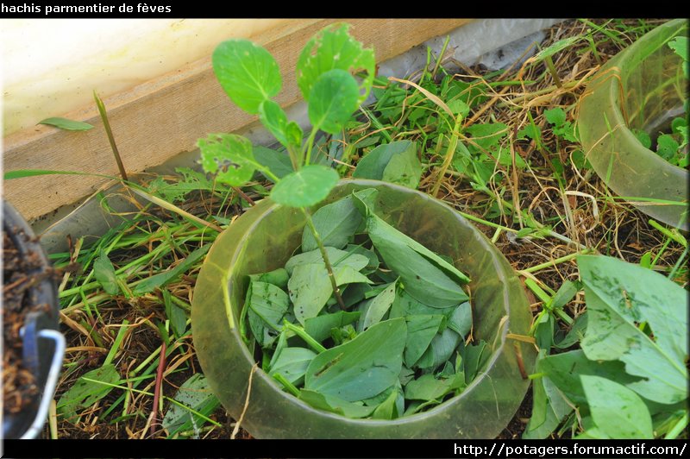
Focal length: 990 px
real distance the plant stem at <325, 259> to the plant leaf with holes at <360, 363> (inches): 2.3
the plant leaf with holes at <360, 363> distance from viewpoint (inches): 20.8
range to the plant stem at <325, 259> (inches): 21.1
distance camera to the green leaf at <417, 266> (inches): 22.3
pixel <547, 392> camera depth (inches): 21.1
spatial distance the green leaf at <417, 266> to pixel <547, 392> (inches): 4.0
